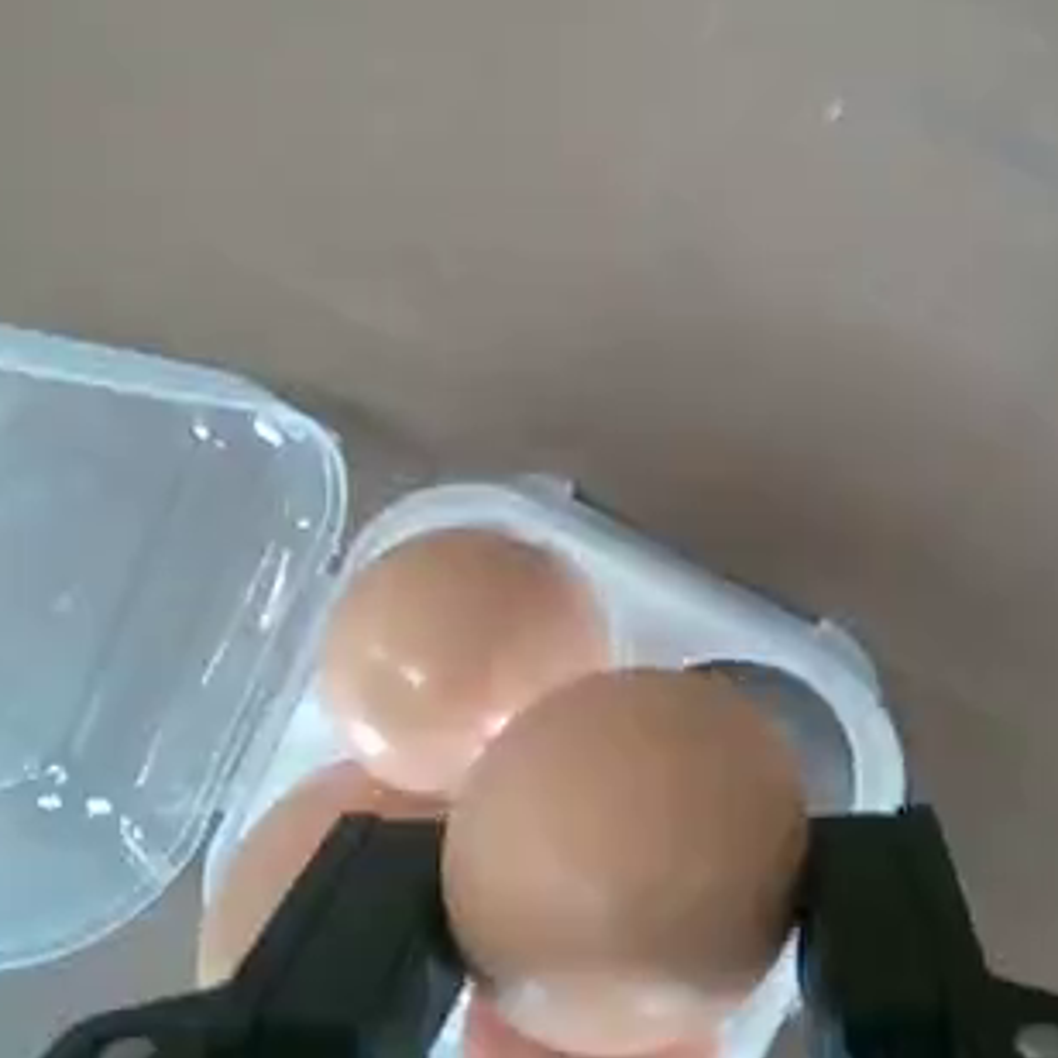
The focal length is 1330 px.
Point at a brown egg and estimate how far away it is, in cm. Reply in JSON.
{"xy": [623, 836], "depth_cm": 12.3}
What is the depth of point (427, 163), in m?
0.249
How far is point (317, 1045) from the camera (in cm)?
10.2
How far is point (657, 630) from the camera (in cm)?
22.3
